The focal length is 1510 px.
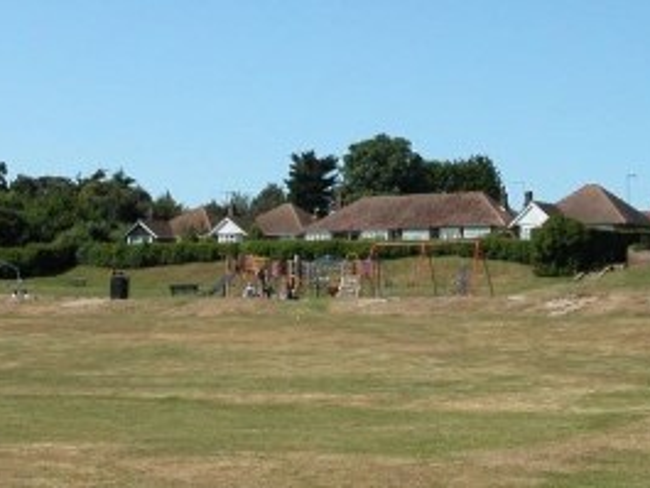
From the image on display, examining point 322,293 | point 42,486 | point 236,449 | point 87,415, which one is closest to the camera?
point 42,486

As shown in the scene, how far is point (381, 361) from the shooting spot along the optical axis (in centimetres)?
3701

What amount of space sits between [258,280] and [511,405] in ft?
164

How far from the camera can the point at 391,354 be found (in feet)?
129

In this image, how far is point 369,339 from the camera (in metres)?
44.4

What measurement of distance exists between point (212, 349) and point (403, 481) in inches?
1067

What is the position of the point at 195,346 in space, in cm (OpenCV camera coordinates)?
(-371, 295, 4331)

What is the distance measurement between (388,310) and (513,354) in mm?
18880

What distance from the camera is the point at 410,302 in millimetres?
58701

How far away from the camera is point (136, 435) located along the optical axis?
21.0m

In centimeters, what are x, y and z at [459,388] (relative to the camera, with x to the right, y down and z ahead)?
(269, 288, 2999)

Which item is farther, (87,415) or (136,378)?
(136,378)

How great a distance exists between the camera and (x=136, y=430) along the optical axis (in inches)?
857

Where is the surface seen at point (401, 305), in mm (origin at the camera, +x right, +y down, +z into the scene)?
(2946, 2374, 58371)

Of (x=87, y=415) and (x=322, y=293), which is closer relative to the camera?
(x=87, y=415)

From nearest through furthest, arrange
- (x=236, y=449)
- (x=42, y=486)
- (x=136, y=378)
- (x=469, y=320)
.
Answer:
(x=42, y=486), (x=236, y=449), (x=136, y=378), (x=469, y=320)

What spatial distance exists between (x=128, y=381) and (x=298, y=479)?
18.5m

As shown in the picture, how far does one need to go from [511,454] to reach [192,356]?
907 inches

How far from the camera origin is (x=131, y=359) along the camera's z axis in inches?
1583

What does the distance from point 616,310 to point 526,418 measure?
2931cm

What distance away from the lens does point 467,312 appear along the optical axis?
5523cm

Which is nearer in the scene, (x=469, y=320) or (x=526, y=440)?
(x=526, y=440)

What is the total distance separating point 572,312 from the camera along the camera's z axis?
2066 inches
